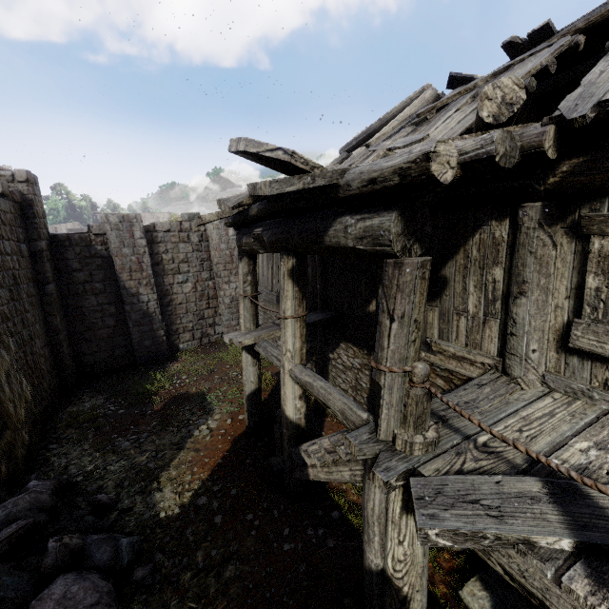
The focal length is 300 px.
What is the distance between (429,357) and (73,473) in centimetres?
788

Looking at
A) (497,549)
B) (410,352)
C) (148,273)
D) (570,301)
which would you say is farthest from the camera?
(148,273)

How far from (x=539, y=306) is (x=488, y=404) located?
1363mm

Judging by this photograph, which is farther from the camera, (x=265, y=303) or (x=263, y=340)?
(x=265, y=303)

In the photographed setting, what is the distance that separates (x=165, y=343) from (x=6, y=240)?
22.3ft

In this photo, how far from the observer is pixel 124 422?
8.73 metres

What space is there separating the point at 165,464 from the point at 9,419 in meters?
3.52

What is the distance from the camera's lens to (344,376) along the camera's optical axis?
7582 mm

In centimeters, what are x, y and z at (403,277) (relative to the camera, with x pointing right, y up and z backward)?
(90, 25, -276)

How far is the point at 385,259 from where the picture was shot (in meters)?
2.94

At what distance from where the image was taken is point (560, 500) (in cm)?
216

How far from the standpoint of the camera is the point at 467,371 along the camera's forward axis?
15.0 feet

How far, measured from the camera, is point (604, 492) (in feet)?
5.52

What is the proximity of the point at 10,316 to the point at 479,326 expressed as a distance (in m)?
10.7

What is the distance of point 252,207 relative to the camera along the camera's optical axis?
5055mm

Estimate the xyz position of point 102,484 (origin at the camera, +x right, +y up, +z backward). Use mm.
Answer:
(-4197, -3743, -6320)

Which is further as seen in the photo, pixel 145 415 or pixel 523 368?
pixel 145 415

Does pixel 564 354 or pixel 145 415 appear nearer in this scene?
pixel 564 354

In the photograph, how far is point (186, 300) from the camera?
14641 millimetres

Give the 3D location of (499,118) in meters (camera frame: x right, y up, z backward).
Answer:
(2.11, 2.02, -3.30)

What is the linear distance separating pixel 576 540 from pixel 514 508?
329 mm

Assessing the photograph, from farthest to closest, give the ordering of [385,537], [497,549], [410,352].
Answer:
1. [385,537]
2. [410,352]
3. [497,549]

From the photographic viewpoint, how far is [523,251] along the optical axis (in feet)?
12.3
